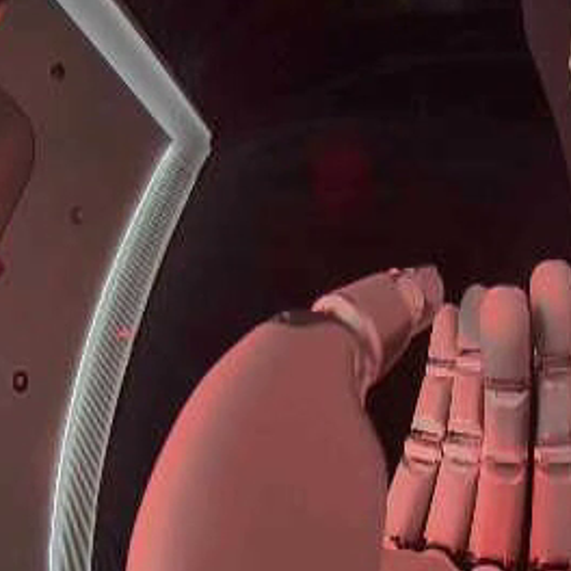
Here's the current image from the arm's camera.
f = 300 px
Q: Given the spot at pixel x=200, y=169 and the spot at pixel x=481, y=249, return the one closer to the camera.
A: the spot at pixel x=481, y=249
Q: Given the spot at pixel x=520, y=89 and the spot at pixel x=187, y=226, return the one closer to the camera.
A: the spot at pixel x=520, y=89
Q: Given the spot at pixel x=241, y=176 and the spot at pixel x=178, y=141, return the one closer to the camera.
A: the spot at pixel x=241, y=176
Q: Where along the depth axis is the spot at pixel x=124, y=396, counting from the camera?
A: 1.35 metres
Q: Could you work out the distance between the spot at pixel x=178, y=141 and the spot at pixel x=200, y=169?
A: 0.17 metres
